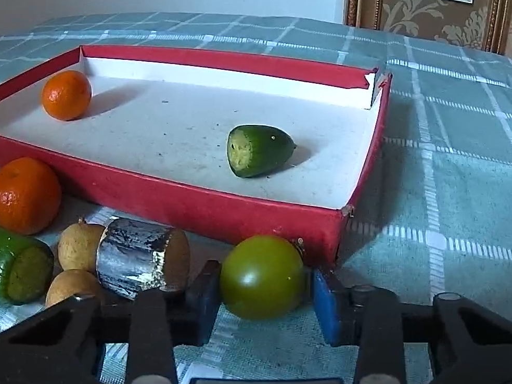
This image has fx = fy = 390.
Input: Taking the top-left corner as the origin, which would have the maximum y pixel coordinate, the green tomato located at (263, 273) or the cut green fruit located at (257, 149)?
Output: the green tomato
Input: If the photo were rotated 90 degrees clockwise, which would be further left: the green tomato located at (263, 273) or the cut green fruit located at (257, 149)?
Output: the green tomato
